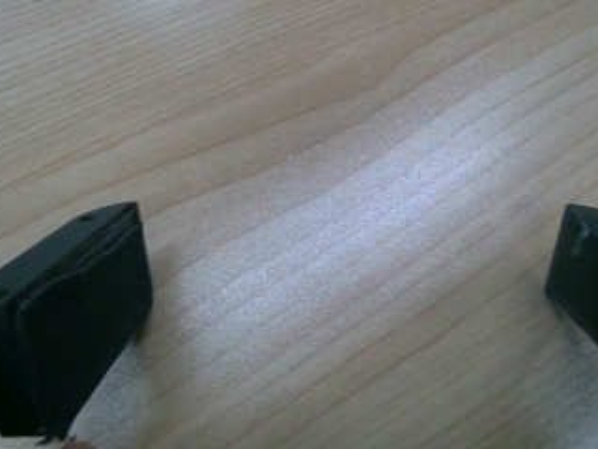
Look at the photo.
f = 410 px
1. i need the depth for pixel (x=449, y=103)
The camera is 12.2 cm from pixel (x=449, y=103).
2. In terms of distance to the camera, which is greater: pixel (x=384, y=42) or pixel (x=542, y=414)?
pixel (x=384, y=42)
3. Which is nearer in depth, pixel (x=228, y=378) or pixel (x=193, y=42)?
Pixel (x=228, y=378) is closer to the camera.
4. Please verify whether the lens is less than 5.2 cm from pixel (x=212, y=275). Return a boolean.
false
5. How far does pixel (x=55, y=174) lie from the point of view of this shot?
The camera is 11.8 cm from pixel (x=55, y=174).
